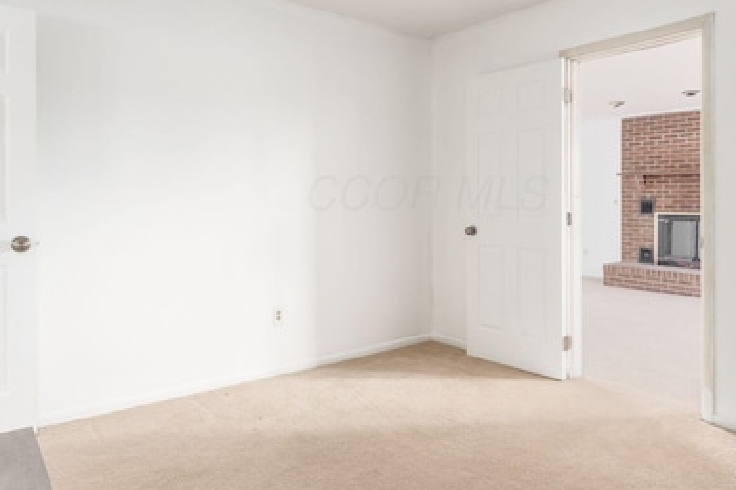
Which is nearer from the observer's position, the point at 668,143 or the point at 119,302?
the point at 119,302

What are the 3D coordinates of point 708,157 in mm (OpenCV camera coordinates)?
(1785, -458, 2854)

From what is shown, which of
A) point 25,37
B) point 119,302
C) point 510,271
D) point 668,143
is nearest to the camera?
point 25,37

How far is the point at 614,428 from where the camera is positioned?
2.93 meters

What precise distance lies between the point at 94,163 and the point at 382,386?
6.79 ft

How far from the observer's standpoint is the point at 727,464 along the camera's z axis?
8.19 ft

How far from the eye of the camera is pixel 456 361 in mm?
4167

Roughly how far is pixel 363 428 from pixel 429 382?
2.58 feet

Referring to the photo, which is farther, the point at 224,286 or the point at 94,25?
the point at 224,286

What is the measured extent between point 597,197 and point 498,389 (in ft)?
18.3

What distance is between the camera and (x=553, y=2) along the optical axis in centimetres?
355

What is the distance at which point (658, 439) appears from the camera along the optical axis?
2777mm

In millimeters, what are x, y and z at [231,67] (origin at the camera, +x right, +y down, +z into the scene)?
(-832, -1105, 3614)

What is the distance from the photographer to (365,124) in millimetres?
4268

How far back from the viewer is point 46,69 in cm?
304

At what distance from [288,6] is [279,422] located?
2.56m

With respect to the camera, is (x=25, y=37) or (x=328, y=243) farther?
(x=328, y=243)

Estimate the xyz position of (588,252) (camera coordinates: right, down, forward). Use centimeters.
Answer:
(326, 10, 834)

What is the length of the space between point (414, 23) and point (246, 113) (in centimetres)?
143

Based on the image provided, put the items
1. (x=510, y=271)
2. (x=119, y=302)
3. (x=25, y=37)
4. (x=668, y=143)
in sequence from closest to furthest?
1. (x=25, y=37)
2. (x=119, y=302)
3. (x=510, y=271)
4. (x=668, y=143)

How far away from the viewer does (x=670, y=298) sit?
21.3 feet

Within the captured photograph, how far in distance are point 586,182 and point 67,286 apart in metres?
7.10

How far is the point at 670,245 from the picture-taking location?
24.5 feet
